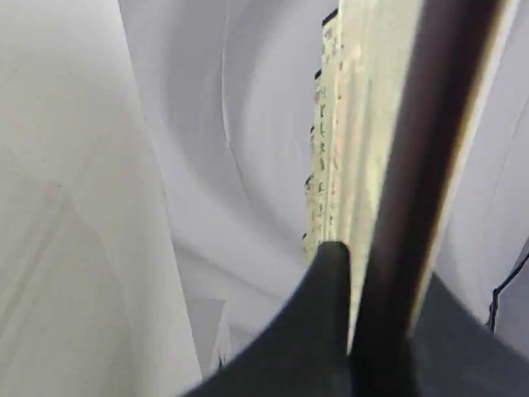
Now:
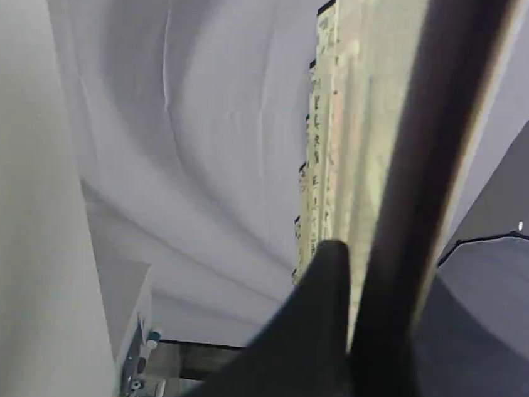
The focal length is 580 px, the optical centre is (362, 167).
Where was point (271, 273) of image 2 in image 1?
hidden
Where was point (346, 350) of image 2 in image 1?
on the gripper
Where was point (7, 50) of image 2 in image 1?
[101, 101]
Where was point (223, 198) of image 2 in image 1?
[290, 228]
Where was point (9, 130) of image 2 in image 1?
[108, 179]
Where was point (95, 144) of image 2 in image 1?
[165, 188]
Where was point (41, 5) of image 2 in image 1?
[125, 55]
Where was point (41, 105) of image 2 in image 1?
[132, 152]
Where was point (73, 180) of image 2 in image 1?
[164, 223]
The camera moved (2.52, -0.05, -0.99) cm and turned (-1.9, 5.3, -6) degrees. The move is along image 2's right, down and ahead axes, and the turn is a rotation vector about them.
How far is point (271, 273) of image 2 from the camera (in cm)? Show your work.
Match in image 1: hidden, so can't triangulate
Depth by eye ≈ 222.2 cm
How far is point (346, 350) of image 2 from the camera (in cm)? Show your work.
Match in image 1: it moves with the camera, so can't triangulate
Depth by eye ≈ 7.9 cm
